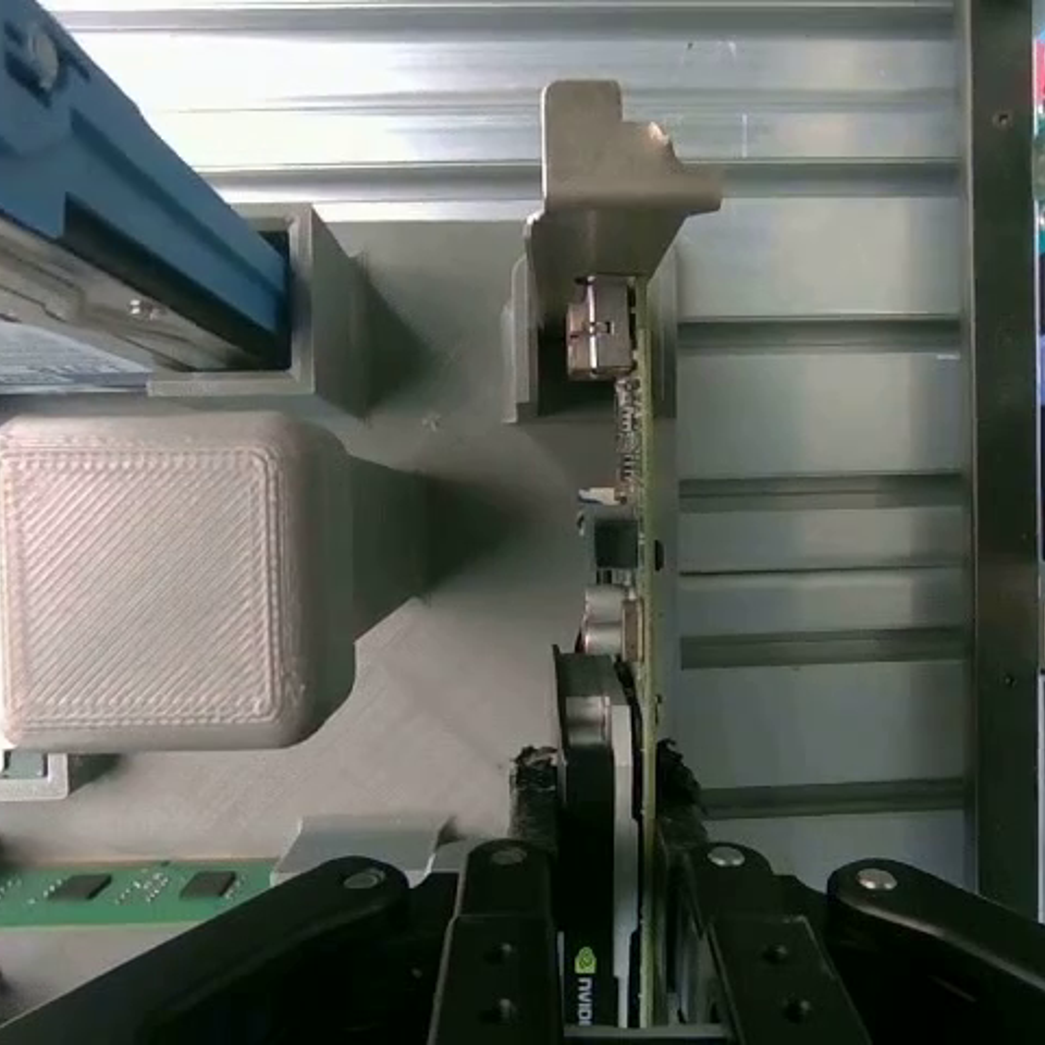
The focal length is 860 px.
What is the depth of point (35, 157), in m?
0.085
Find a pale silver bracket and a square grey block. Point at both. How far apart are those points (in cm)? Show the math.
Pale silver bracket: pixel (595, 153), depth ≈ 11.2 cm
Square grey block: pixel (149, 578), depth ≈ 6.9 cm
Gap in the image plane ≈ 6.5 cm
Depth gap = 11.2 - 6.9 = 4.3 cm
Straight-line distance = √(gap in the image plane² + depth gap²) = √(6.5² + 4.3²) = 7.8 cm
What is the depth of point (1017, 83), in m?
0.197
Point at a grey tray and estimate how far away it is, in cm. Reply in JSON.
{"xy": [451, 721], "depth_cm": 21.0}
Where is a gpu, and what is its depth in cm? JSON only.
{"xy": [630, 525], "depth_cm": 14.4}
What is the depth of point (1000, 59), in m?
0.197
